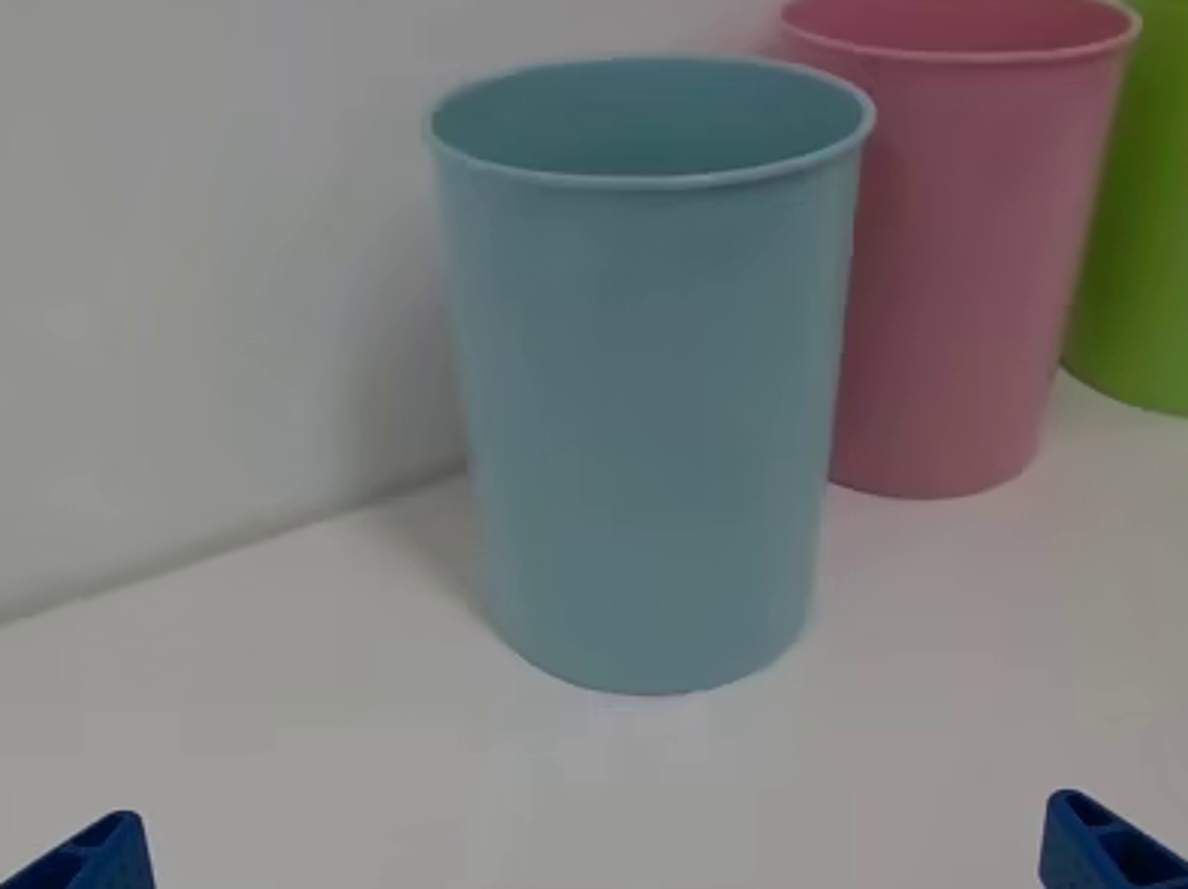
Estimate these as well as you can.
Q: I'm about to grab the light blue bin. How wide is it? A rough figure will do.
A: 14 cm
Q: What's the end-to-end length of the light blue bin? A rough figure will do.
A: 27 cm
